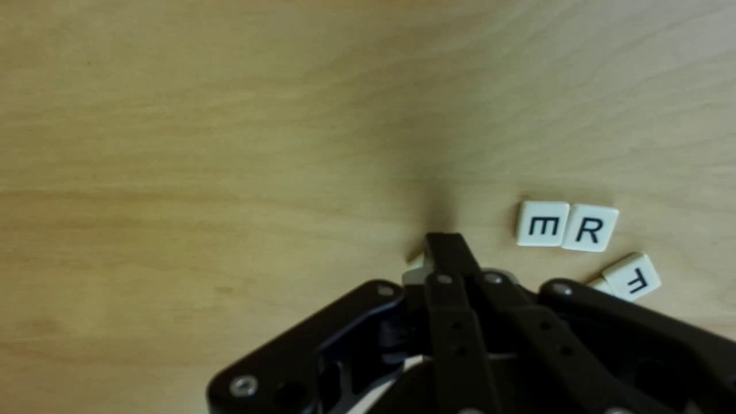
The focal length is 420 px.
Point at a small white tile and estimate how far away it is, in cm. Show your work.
Location: (543, 214)
Opposite edges: (518, 223), (565, 224)
Apparent size = √((565 − 518)² + (224 − 223)²) = 47 px
Physical size ≈ 1.9 cm
Depth = focal length × physical size ÷ apparent size = 420 × 1.9 ÷ 47 = 17.0 cm
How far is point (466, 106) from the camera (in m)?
0.152
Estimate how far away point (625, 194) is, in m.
0.167
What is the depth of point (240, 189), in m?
0.163
